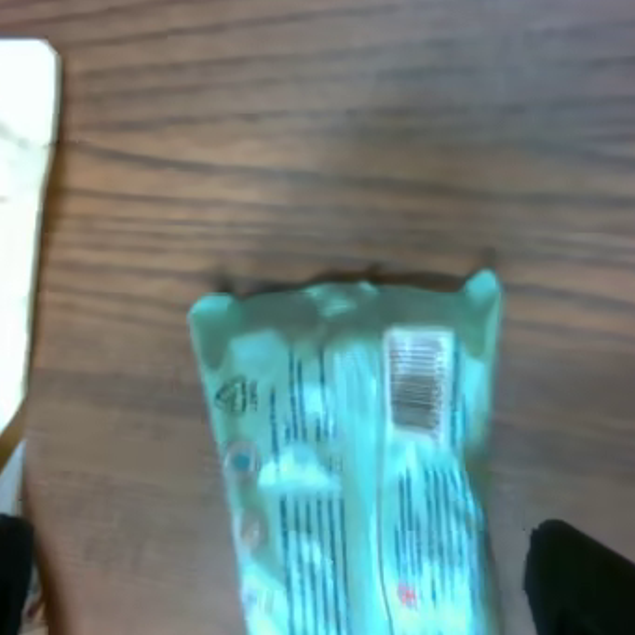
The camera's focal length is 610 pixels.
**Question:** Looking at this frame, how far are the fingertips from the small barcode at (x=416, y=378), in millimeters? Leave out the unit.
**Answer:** 66

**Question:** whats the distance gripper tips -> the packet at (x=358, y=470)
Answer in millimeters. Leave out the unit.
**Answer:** 63

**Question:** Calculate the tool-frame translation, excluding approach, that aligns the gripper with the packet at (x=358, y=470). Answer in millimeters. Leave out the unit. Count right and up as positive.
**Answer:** (19, -26)

